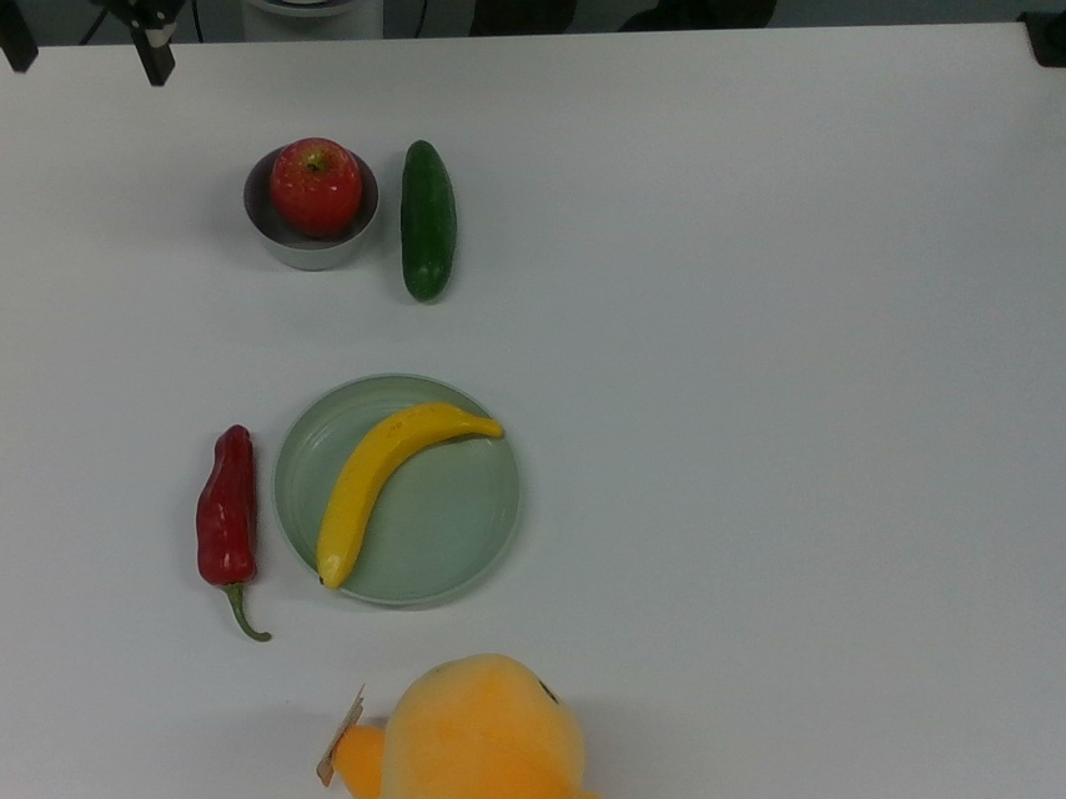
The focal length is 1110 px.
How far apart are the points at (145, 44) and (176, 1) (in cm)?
3.4
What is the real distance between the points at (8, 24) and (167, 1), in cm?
11.9
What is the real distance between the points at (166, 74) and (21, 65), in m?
0.098
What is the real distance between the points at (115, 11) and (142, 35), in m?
0.019
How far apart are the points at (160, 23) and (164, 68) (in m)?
0.038
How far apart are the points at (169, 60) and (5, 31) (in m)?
0.100
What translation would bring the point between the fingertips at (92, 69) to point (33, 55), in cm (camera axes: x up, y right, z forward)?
1.3, -3.9, 1.3
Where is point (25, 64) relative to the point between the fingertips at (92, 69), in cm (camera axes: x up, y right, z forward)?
0.6, -4.2, 0.8
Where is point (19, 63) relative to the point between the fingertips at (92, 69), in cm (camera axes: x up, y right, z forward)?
0.4, -4.4, 0.1
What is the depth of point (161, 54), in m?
0.621
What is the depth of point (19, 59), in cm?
65.6
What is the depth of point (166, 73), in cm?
63.1
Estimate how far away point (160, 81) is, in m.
0.637
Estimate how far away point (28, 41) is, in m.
0.662
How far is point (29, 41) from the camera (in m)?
0.663
